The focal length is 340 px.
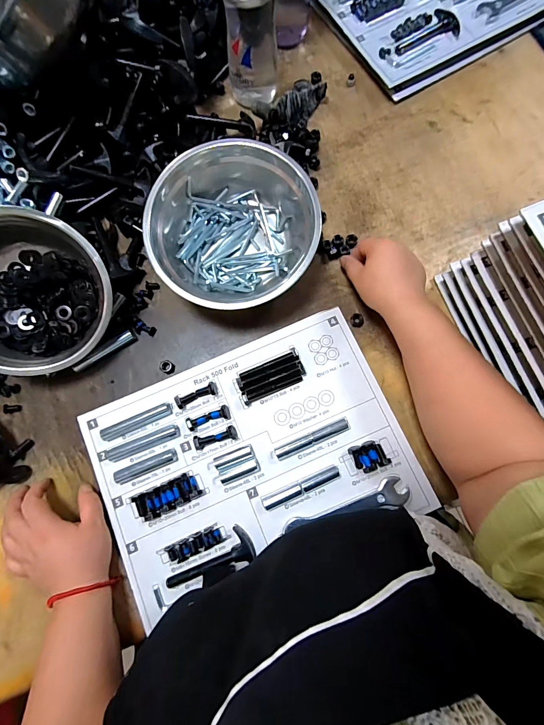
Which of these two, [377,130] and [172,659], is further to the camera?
[377,130]

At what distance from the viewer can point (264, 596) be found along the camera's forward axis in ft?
0.765

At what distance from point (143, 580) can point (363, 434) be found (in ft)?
1.029

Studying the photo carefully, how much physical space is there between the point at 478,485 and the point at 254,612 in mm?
236

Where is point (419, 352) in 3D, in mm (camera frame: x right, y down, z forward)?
(156, -10, 354)

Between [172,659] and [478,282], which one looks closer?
[172,659]

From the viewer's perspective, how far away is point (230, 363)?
1.456 ft

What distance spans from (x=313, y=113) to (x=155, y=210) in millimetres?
314

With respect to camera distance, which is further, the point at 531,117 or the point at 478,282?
the point at 531,117

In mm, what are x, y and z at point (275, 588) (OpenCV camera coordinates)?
(2, 159, 235)

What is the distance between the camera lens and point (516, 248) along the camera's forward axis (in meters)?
0.322

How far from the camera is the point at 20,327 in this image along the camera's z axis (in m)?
0.415

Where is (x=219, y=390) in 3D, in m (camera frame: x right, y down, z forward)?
(-0.069, 0.037, 0.437)

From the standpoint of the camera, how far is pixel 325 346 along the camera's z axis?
446 millimetres

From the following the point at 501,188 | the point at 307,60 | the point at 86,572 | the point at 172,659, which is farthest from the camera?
the point at 307,60

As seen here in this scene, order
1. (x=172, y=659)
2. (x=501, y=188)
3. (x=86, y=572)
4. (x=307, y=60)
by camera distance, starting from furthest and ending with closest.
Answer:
(x=307, y=60)
(x=501, y=188)
(x=86, y=572)
(x=172, y=659)

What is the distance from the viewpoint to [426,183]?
1.623ft

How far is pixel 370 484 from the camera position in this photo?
40.9 centimetres

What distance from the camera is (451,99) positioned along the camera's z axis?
1.743 feet

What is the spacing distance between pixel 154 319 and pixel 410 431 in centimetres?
37.0

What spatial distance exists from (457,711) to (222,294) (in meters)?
0.409

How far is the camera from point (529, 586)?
19.0 cm

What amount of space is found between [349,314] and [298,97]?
338 mm
